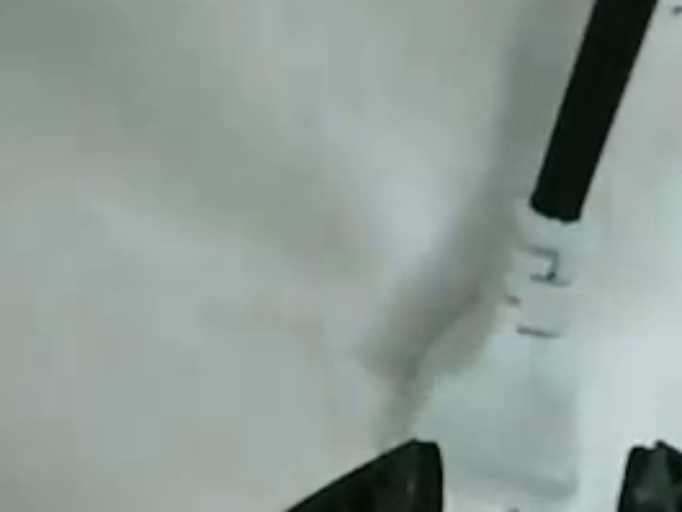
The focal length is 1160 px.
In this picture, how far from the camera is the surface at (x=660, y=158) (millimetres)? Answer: 117 millimeters.
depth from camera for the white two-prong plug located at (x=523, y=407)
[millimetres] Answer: 131 millimeters.
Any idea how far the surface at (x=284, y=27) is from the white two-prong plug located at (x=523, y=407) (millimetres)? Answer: 49 millimeters.
